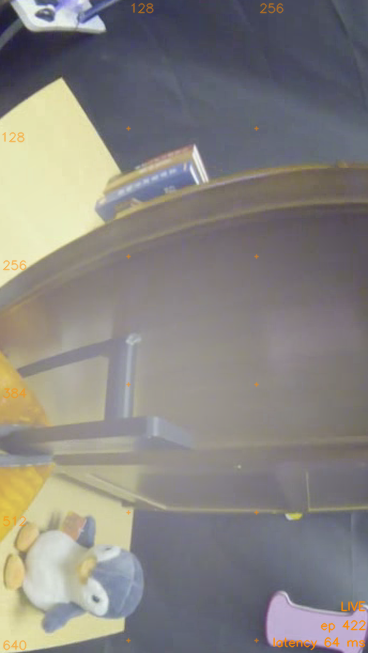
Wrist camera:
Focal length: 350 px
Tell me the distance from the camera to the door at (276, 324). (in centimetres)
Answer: Roughly 11.2 centimeters.
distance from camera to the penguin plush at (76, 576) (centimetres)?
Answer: Roughly 17.1 centimeters.
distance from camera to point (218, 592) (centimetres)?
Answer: Roughly 37.2 centimeters.
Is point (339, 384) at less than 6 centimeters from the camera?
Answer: No.
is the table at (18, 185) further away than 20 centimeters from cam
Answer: Yes.
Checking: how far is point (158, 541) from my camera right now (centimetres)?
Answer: Roughly 44.7 centimeters.
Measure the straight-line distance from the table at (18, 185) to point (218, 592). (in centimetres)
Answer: Roughly 60.8 centimeters.
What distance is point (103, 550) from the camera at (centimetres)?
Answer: Roughly 18.2 centimeters.
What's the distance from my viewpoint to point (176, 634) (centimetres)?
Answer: Roughly 35.3 centimeters.
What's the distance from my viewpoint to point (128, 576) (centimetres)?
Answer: Roughly 16.8 centimeters.
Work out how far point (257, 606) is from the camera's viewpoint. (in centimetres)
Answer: Roughly 34.1 centimeters.
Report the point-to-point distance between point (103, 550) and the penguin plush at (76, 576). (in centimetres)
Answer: Roughly 3.0 centimeters.
